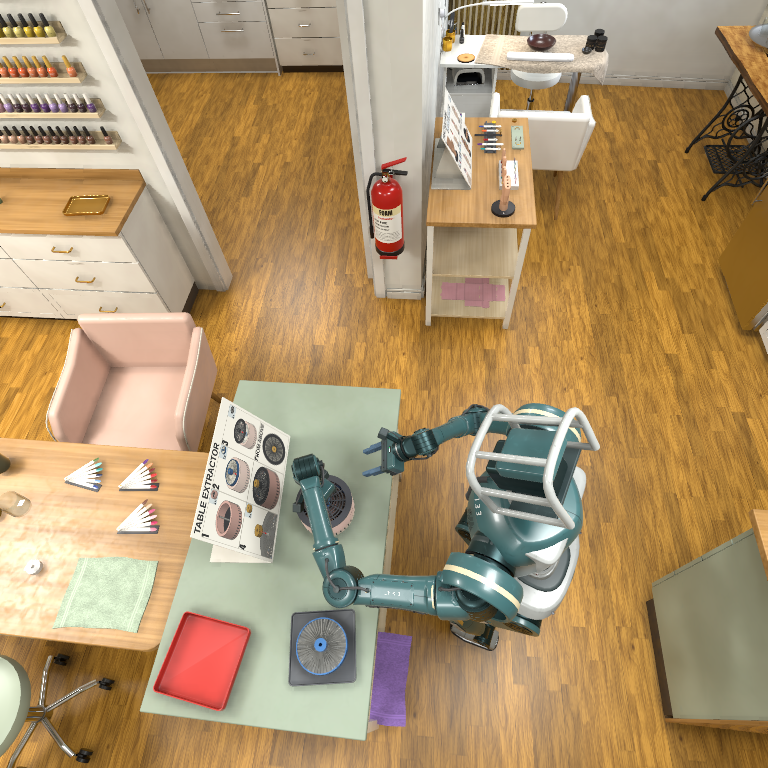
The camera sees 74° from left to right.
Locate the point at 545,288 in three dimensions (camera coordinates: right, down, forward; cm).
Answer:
(98.0, -58.0, 310.1)

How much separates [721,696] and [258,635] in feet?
4.634

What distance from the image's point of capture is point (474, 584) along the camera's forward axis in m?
1.047

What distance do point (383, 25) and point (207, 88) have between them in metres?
3.427

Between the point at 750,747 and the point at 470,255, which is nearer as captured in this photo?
the point at 750,747

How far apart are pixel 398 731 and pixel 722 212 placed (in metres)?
3.577

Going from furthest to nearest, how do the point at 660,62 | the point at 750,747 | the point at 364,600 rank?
the point at 660,62 > the point at 750,747 > the point at 364,600

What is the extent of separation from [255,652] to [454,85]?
135.98 inches

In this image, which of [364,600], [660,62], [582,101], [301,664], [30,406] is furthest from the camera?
[660,62]

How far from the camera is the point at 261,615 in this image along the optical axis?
4.747ft

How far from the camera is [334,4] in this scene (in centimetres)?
414.1

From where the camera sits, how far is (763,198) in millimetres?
2675

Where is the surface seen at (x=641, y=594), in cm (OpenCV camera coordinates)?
(108.5, 88.7, 215.3)

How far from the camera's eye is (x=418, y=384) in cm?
278.1

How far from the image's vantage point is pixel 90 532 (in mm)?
1648

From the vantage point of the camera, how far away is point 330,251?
11.096ft

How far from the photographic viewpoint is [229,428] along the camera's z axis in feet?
4.997

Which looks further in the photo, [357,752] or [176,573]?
[357,752]

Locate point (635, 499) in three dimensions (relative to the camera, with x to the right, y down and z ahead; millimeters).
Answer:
(1168, 536, 2372)

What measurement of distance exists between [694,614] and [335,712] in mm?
1264

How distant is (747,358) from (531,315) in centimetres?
115.0

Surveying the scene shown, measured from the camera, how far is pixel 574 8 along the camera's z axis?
389.3cm

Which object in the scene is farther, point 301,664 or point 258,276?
point 258,276
